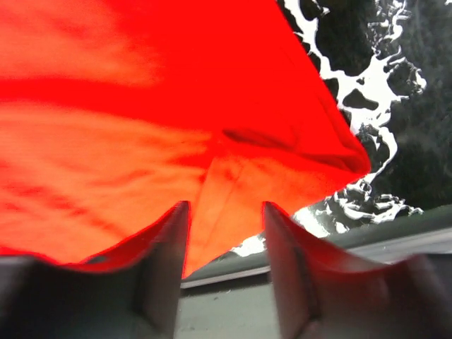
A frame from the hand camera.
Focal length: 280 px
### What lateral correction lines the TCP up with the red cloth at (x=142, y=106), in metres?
0.053 m to the left.

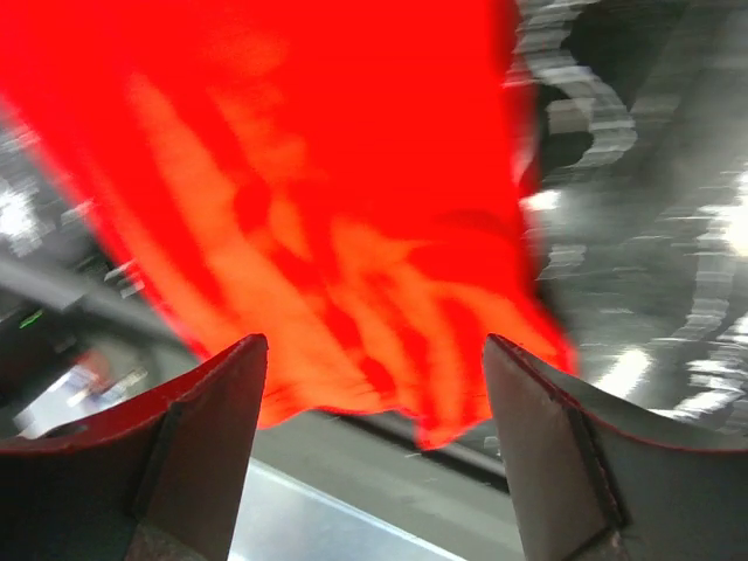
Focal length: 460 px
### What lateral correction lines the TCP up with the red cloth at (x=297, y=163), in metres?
0.033 m to the left.

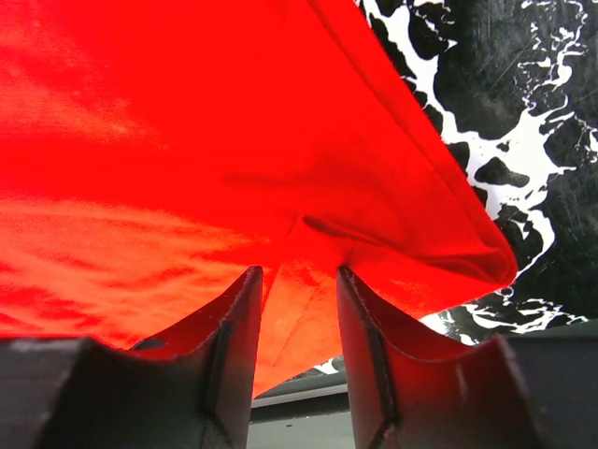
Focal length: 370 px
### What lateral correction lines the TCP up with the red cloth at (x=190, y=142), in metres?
0.041 m to the left.

